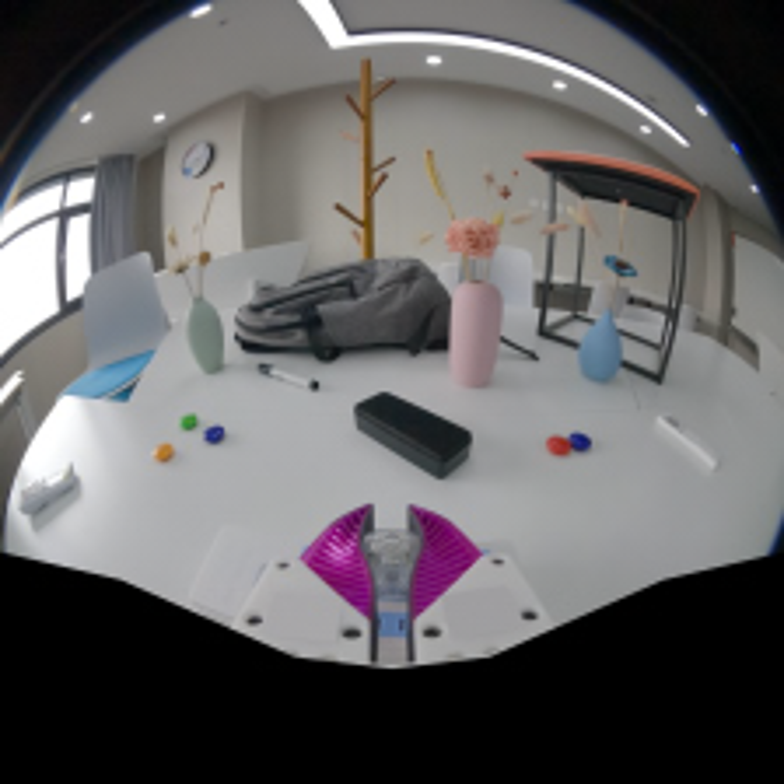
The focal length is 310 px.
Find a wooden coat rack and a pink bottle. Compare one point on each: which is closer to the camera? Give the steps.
Wooden coat rack: pixel (372, 183), depth ~ 93.5 cm
Pink bottle: pixel (477, 306), depth ~ 40.0 cm
Depths: 40.0 < 93.5
Closer: pink bottle
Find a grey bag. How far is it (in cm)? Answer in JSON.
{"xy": [376, 299], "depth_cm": 54.2}
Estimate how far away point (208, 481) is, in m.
0.274
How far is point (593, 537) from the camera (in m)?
0.202
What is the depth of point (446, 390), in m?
0.457
